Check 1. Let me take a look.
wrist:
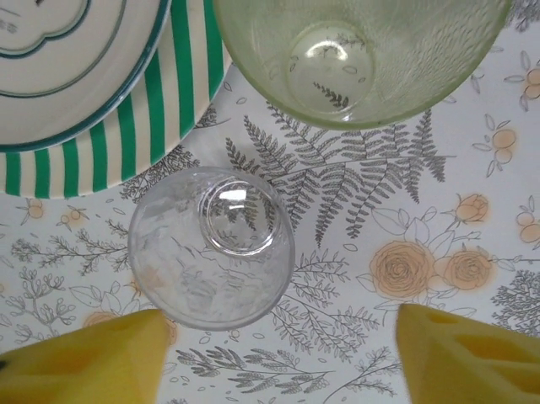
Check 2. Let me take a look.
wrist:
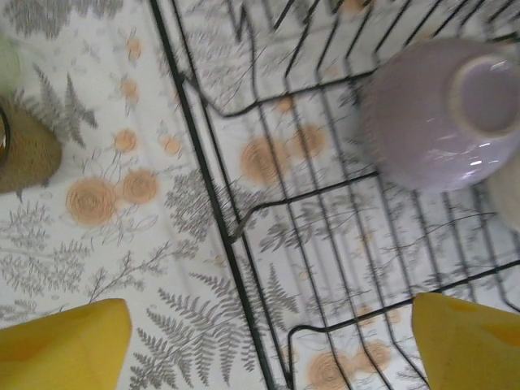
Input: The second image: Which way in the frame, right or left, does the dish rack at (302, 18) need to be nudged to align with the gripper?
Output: left
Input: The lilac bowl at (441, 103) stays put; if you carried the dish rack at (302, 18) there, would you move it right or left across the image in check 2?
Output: right
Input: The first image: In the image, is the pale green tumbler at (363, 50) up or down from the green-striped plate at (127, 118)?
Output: up
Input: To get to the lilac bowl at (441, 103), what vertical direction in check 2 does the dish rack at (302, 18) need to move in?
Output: down
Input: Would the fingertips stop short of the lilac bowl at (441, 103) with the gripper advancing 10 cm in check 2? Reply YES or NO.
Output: YES
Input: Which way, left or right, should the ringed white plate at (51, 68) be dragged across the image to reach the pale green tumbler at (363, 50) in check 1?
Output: right
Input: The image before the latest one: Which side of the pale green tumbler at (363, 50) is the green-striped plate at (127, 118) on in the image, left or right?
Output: left
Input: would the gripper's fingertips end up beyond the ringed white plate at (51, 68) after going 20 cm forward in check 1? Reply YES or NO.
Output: YES
